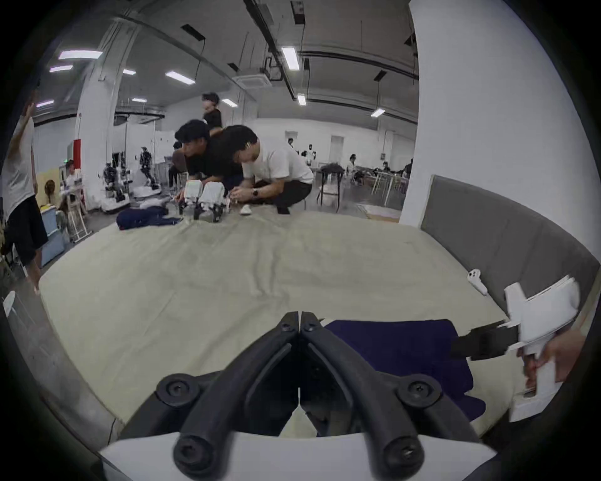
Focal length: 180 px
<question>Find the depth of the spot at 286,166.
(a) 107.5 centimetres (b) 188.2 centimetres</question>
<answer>a</answer>
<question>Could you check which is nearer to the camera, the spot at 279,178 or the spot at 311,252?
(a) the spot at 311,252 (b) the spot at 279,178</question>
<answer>a</answer>
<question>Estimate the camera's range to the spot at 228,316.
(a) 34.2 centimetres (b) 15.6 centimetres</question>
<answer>a</answer>
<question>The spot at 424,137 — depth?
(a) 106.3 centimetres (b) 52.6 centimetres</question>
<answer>a</answer>
